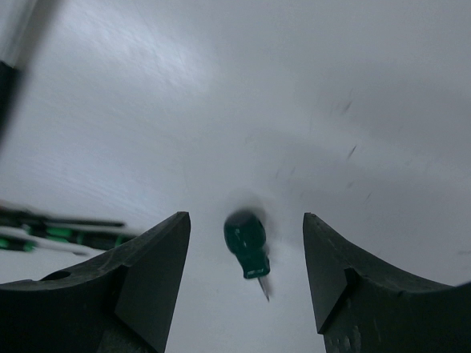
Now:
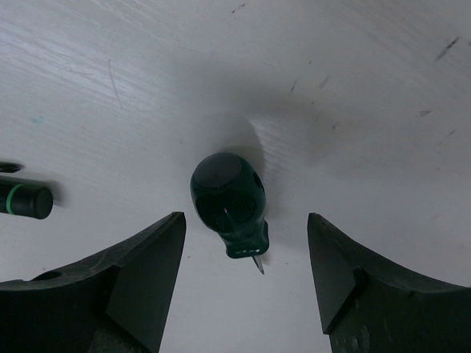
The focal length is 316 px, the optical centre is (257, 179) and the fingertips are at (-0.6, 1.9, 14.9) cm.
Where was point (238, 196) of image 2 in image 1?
[250, 230]
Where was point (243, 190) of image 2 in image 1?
[252, 226]
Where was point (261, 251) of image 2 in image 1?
[264, 272]
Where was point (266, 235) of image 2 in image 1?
[268, 263]
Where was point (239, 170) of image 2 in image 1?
[251, 216]
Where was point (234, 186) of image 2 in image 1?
[247, 223]
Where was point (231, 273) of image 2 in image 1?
[248, 305]
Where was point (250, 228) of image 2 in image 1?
[256, 253]
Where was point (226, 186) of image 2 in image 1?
[242, 224]
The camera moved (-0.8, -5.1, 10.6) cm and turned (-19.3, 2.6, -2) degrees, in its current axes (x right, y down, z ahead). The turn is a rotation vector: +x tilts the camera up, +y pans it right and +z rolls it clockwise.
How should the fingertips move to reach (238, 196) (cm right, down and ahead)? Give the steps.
Match in image 1: (250, 230)
Lens distortion: small
Corrected for the turn = (250, 230) rotated by (19.3, -2.6, 2) degrees = (236, 122)
Parallax in y = 122 - 196 = -74 px
Pixels from centre = 122 - 179 = -57 px
Depth = (focal length * move down - pixels from centre * move ahead) / parallax = (316 * (-5.1) - (-57) * 10.6) / (-74) = (-1611.6 - (-604.2)) / (-74) = -1007.4 / (-74) = 13.6 cm
Right of the camera = (x - centre x) * depth / focal length = (238 - 257) * 13.6 / 316 = -0.8 cm
Down from the camera = (y - centre y) * depth / focal length = (196 - 179) * 13.6 / 316 = 0.7 cm
Offset = (right, down, depth) - fingertips = (-0.8, 0.7, 13.6) - (-0.6, 1.9, 14.9) = (-0.2, -1.2, -1.3) cm
Between the fingers? maybe
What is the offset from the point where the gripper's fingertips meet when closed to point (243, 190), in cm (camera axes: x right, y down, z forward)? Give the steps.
Match in image 1: (252, 226)
Lens distortion: small
Corrected for the turn = (252, 226) rotated by (19.3, -2.6, 2) degrees = (238, 118)
Parallax in y = 118 - 190 = -72 px
Pixels from centre = 118 - 179 = -61 px
Depth = (focal length * move down - pixels from centre * move ahead) / parallax = (316 * (-5.1) - (-61) * 10.6) / (-72) = (-1611.6 - (-646.6)) / (-72) = -965 / (-72) = 13.4 cm
Right of the camera = (x - centre x) * depth / focal length = (243 - 257) * 13.4 / 316 = -0.6 cm
Down from the camera = (y - centre y) * depth / focal length = (190 - 179) * 13.4 / 316 = 0.5 cm
Offset = (right, down, depth) - fingertips = (-0.6, 0.5, 13.4) - (-0.6, 1.9, 14.9) = (0.0, -1.4, -1.5) cm
Between the fingers? no
